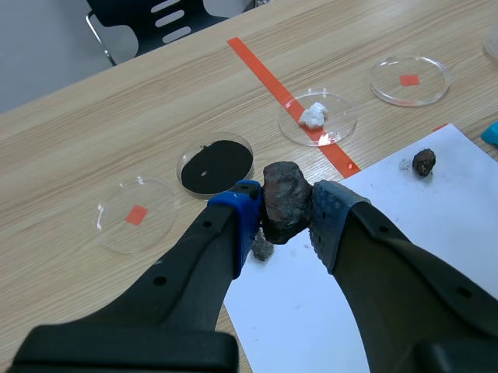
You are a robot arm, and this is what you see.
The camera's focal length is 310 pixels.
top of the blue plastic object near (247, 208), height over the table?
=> 17.2 centimeters.
